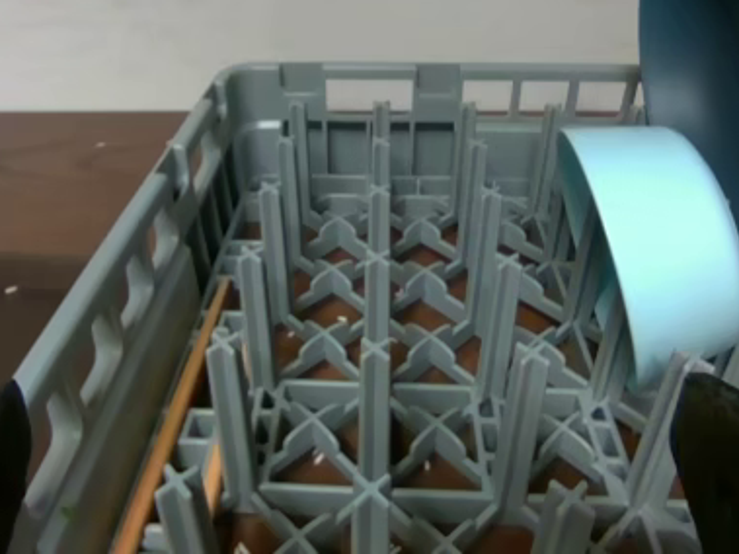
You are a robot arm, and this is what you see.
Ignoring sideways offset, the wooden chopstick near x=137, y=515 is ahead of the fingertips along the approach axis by 96 millimetres.
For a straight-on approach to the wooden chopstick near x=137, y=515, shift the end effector 82 millimetres to the left and 138 millimetres down.
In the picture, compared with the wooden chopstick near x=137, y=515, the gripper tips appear higher.
